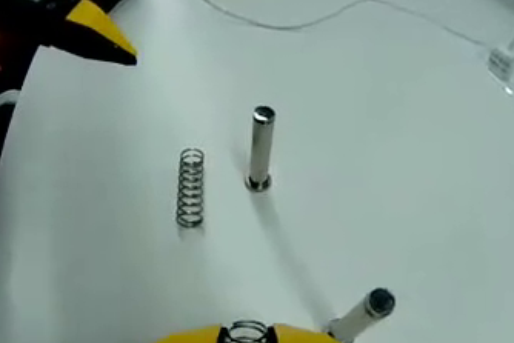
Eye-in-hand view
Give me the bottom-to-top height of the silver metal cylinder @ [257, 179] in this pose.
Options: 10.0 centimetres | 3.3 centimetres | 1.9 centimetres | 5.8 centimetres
5.8 centimetres
